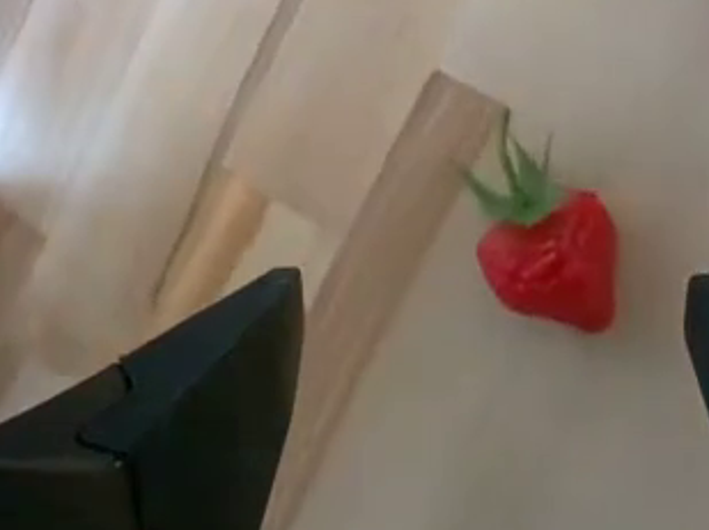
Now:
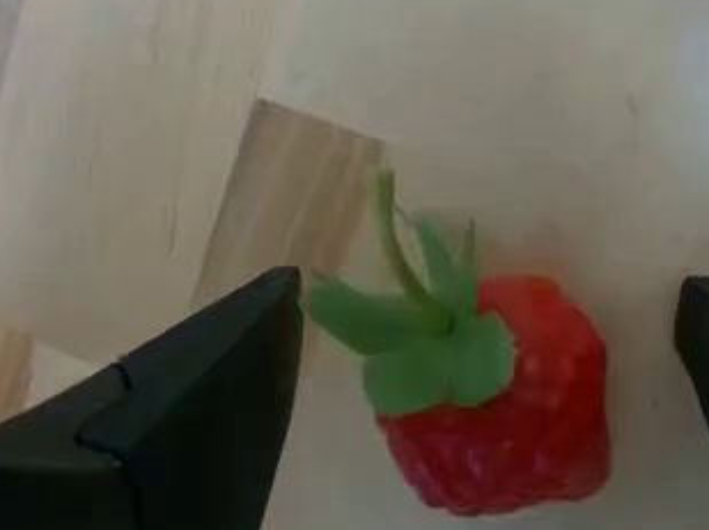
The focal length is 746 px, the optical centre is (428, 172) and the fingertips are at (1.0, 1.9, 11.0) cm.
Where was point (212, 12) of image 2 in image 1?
[411, 22]
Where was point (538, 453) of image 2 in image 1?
[570, 288]
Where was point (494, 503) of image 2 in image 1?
[537, 310]
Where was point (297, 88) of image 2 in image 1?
[459, 66]
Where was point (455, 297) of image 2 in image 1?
[534, 189]
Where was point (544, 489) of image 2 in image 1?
[571, 314]
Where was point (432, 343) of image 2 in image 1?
[515, 211]
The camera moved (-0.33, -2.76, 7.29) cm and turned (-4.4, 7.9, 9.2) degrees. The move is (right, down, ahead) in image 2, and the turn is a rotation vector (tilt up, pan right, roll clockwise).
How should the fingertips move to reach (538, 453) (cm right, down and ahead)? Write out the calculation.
In image 1: (570, 288)
Lens distortion: small
Corrected for the turn = (570, 288) rotated by (4.4, -7.9, -9.2) degrees = (477, 213)
Parallax in y = 213 - 453 = -240 px
Pixels from centre = 213 - 172 = 41 px
Depth = (focal length * move down - pixels from centre * move ahead) / parallax = (746 * (-2.76) - 41 * 7.29) / (-240) = (-2058.96 - 298.89) / (-240) = -2357.85 / (-240) = 9.8 cm
Right of the camera = (x - centre x) * depth / focal length = (538 - 428) * 9.8 / 746 = 1.4 cm
Down from the camera = (y - centre y) * depth / focal length = (453 - 172) * 9.8 / 746 = 3.7 cm
Offset = (right, down, depth) - fingertips = (1.4, 3.7, 9.8) - (1.0, 1.9, 11.0) = (0.4, 1.8, -1.2) cm
Between the fingers? maybe
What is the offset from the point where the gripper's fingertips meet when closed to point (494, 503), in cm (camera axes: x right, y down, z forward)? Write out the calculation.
In image 1: (537, 310)
Lens distortion: small
Corrected for the turn = (537, 310) rotated by (4.4, -7.9, -9.2) degrees = (449, 240)
Parallax in y = 240 - 503 = -263 px
Pixels from centre = 240 - 172 = 68 px
Depth = (focal length * move down - pixels from centre * move ahead) / parallax = (746 * (-2.76) - 68 * 7.29) / (-263) = (-2058.96 - 495.72) / (-263) = -2554.68 / (-263) = 9.7 cm
Right of the camera = (x - centre x) * depth / focal length = (494 - 428) * 9.7 / 746 = 0.9 cm
Down from the camera = (y - centre y) * depth / focal length = (503 - 172) * 9.7 / 746 = 4.3 cm
Offset = (right, down, depth) - fingertips = (0.9, 4.3, 9.7) - (1.0, 1.9, 11.0) = (-0.1, 2.4, -1.3) cm
Between the fingers? no
